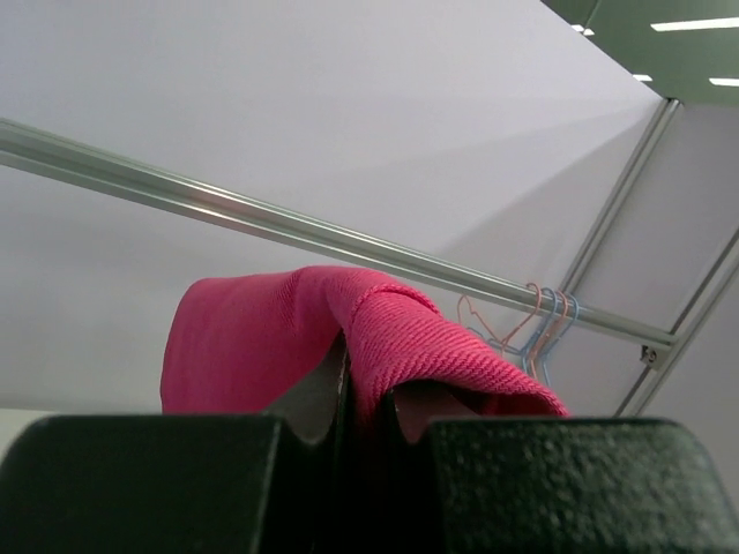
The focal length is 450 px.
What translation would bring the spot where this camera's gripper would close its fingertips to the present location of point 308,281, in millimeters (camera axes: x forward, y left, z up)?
(8, 21, 18)

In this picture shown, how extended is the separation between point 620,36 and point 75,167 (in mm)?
2975

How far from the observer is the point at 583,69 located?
0.864 meters

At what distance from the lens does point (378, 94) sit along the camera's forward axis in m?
0.743

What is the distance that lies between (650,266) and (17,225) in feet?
3.677

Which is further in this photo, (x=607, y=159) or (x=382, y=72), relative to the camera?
(x=607, y=159)

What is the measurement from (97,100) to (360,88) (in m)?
0.381

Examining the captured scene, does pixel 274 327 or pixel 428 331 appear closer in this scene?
pixel 428 331

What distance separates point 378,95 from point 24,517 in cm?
78.4

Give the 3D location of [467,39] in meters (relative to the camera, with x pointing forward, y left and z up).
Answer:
(0.759, -0.159, 0.409)

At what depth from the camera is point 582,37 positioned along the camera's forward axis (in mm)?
835

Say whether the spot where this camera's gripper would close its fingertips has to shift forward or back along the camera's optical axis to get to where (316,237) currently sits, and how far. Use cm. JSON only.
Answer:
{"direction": "forward", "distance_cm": 32.7}

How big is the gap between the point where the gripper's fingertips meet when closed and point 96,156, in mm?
358

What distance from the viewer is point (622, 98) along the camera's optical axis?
0.927 m

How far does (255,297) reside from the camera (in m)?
0.183

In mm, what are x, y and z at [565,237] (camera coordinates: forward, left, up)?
(1037, -443, 101)

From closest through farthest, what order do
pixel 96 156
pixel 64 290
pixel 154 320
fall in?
pixel 96 156, pixel 64 290, pixel 154 320

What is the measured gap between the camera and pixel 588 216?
1.034 metres

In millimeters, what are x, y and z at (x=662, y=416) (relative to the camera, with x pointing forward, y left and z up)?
(848, -549, -257)

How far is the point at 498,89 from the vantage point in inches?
32.21

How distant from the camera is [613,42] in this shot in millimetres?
2544

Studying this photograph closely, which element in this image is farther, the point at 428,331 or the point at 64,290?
the point at 64,290

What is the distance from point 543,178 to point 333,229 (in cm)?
63.2

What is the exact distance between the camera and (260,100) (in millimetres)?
682

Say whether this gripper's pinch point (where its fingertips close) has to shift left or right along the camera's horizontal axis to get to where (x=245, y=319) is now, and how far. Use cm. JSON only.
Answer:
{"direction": "left", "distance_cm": 5.0}

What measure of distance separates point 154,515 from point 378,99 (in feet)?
2.576

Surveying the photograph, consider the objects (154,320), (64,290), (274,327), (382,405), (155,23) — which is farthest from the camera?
(154,320)
